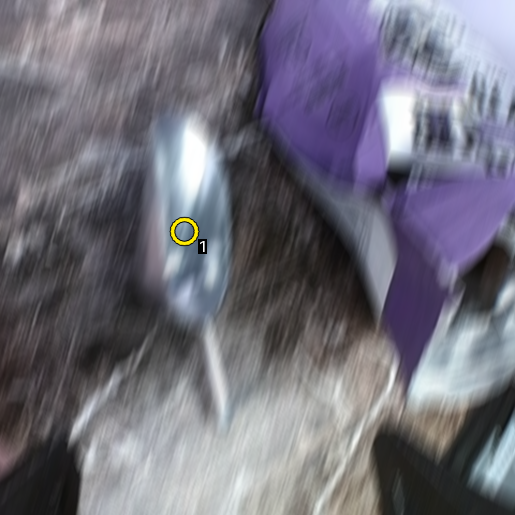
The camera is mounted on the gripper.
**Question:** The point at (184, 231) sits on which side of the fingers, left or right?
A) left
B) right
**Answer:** A

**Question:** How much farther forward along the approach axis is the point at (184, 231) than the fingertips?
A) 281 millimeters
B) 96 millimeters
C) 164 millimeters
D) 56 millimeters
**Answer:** B

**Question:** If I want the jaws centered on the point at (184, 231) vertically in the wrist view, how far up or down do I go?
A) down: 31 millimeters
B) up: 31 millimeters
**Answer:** B

